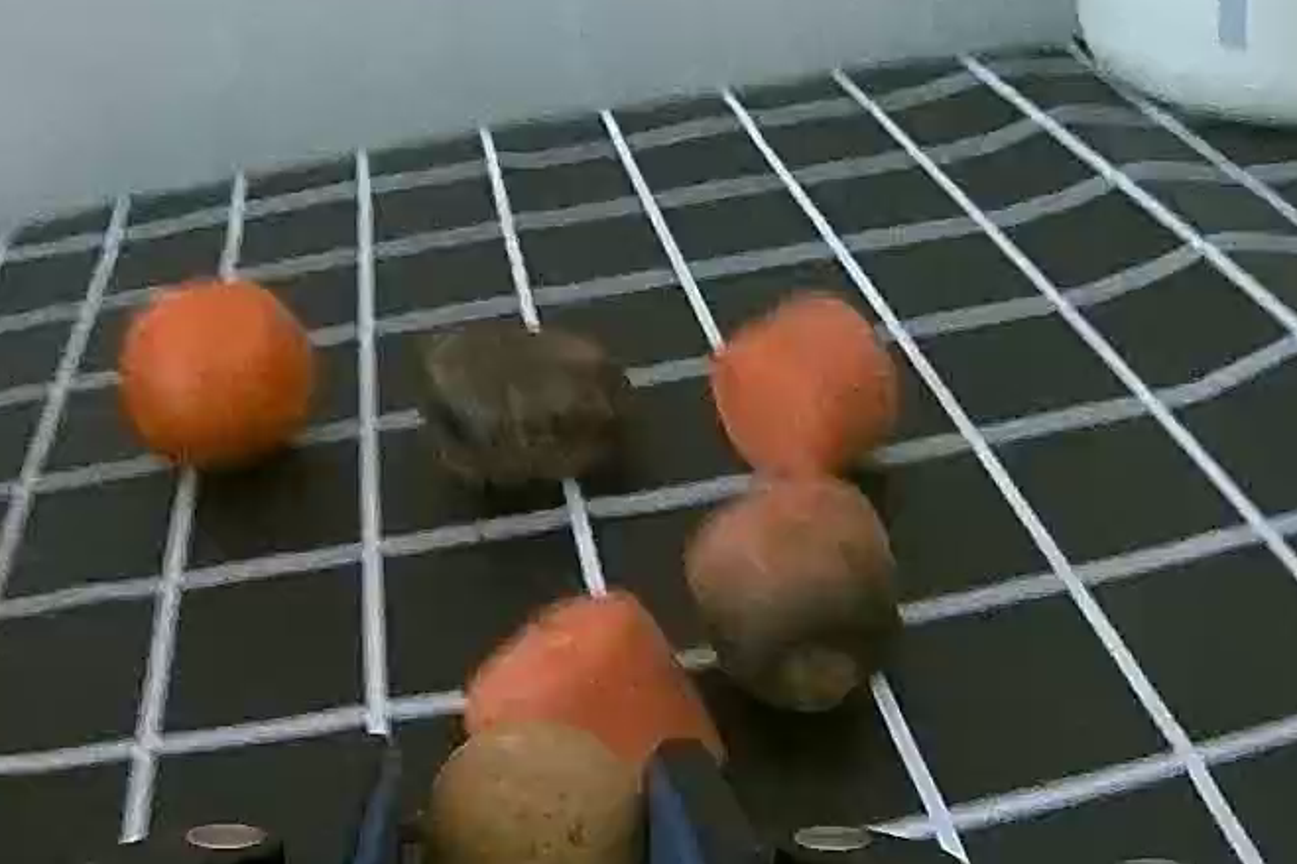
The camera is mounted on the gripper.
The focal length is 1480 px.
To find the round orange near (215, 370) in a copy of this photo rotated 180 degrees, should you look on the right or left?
Right.
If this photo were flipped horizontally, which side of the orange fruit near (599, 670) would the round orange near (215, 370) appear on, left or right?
Right.
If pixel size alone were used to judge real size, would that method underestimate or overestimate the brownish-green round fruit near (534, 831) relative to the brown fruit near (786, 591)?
Overestimate.
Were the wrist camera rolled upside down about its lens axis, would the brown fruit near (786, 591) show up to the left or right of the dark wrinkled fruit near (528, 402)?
Left.
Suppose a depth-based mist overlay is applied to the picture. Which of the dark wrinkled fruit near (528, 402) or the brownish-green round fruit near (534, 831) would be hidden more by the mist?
The dark wrinkled fruit.
